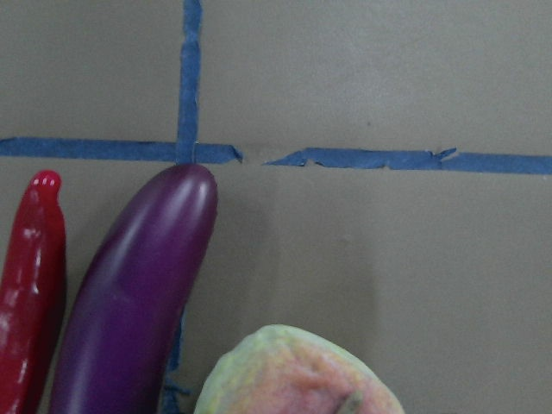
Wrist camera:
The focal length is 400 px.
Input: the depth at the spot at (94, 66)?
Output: 20.2 cm.
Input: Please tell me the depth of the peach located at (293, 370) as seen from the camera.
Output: 13.2 cm.
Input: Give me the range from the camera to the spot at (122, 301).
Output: 15.5 cm.
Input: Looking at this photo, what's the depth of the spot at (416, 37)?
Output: 21.1 cm.
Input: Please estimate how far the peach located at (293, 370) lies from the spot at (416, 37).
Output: 17.8 cm.
